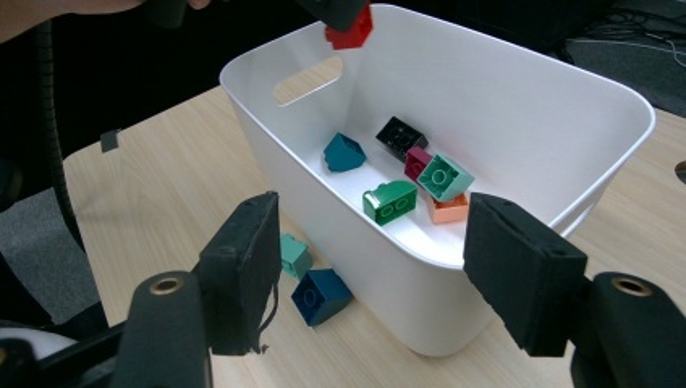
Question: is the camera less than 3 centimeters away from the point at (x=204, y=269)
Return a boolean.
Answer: false

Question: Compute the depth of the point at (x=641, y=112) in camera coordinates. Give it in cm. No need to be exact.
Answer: 20 centimeters

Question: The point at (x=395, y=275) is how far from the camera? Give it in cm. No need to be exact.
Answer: 18 centimeters

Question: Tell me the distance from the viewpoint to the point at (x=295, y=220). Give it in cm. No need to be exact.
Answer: 32 centimeters

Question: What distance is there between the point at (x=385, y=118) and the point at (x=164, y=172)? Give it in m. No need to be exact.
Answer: 0.28 meters

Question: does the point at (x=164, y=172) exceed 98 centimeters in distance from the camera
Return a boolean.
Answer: false

